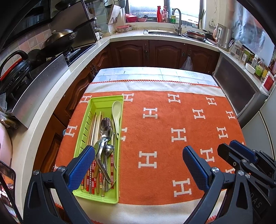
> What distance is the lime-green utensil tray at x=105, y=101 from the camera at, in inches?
13.4 in
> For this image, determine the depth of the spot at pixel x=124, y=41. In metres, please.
0.768 m
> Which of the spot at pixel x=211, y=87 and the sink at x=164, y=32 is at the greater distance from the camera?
the sink at x=164, y=32
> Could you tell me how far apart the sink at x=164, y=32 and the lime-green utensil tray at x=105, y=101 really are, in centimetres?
118.3 cm
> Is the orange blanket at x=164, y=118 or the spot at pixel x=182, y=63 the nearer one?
the orange blanket at x=164, y=118
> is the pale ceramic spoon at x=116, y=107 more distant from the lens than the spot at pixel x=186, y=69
no
